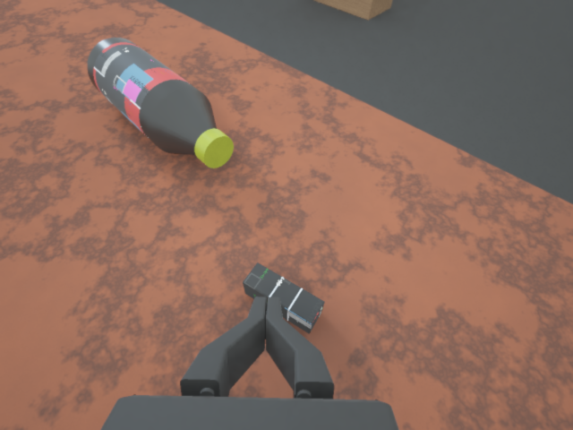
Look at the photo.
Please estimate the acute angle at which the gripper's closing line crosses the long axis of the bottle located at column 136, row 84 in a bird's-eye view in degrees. 45
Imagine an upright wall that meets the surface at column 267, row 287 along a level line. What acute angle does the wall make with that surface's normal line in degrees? 0
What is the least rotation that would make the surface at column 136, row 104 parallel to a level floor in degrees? 55
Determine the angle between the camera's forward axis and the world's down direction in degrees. 37
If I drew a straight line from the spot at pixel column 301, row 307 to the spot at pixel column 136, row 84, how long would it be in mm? 232
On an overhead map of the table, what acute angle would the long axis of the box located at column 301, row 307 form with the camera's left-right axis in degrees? 32
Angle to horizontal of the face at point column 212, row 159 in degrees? 90
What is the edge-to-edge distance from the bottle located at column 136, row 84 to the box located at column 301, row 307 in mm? 98
